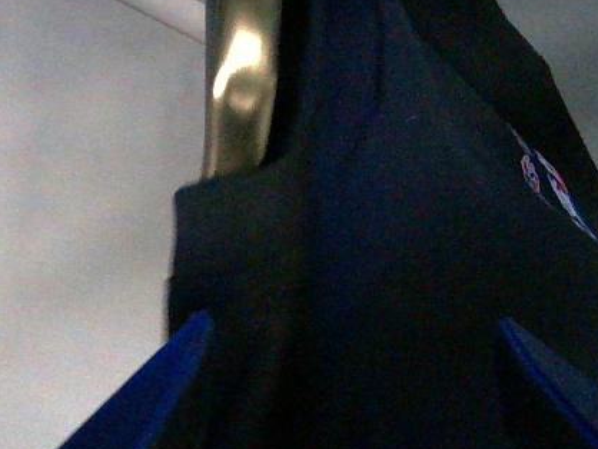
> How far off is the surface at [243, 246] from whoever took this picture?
Roughly 10.7 cm
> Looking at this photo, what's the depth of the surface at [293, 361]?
Roughly 10.4 cm
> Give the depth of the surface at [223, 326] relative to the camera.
Roughly 10.2 cm
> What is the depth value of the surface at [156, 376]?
Roughly 8.0 cm
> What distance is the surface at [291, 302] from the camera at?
Roughly 10.6 cm
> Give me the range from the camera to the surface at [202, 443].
Roughly 9.1 cm
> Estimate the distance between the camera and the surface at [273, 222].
Roughly 10.9 cm
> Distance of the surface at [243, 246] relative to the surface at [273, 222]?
Roughly 0.7 cm
